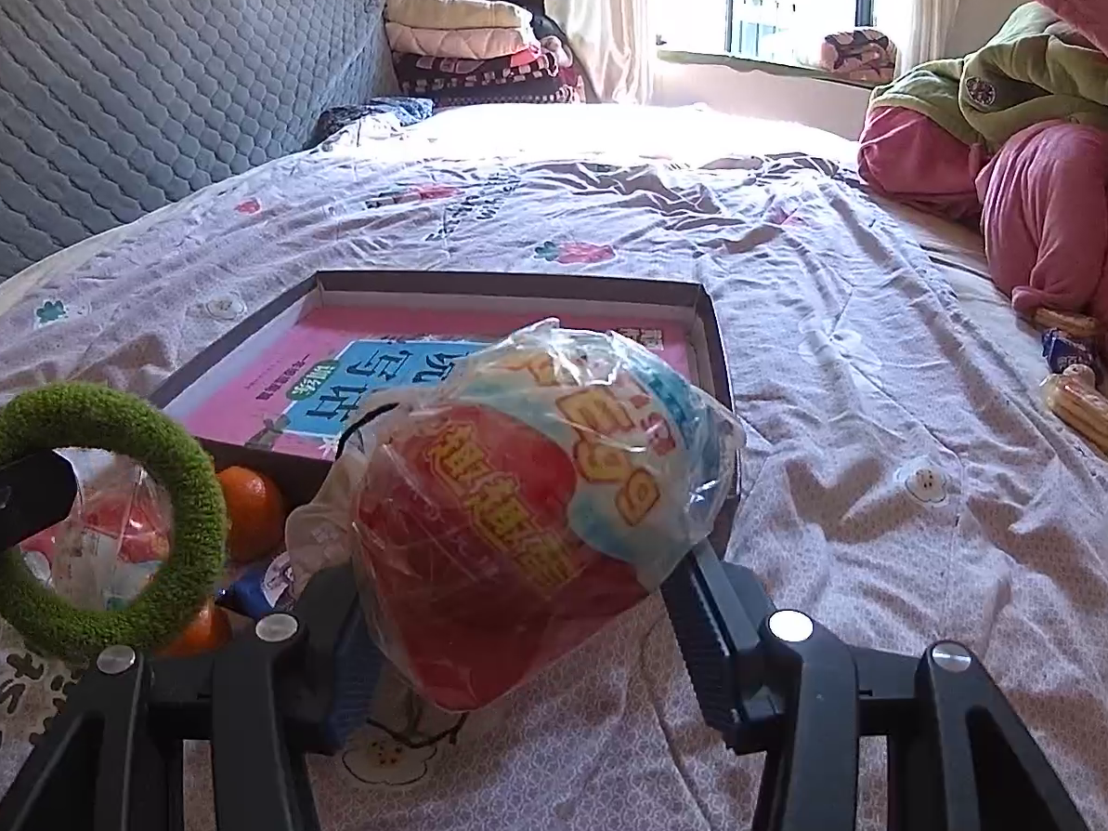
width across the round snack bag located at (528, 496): 1.8 inches
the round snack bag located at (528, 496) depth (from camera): 3.0 inches
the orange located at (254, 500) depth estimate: 8.2 inches
